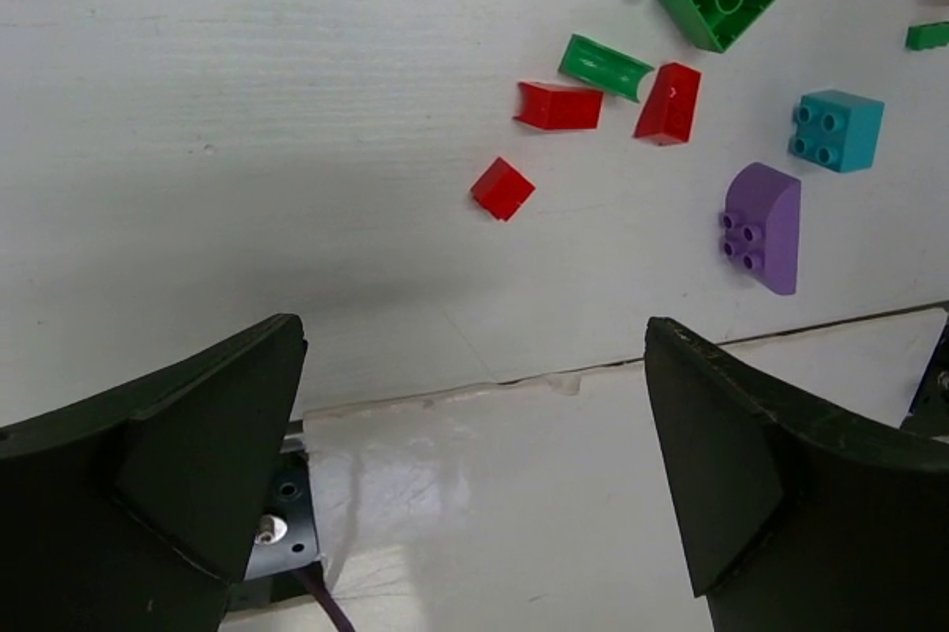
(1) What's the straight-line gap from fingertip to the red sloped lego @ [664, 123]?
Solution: Approx. 6.4 inches
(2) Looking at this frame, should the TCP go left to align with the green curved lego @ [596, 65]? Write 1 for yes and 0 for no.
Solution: 0
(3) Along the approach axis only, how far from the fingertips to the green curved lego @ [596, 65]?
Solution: Approx. 5.6 inches
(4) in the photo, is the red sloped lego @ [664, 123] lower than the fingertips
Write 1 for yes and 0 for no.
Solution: 0
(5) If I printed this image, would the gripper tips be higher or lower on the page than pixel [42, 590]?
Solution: Higher
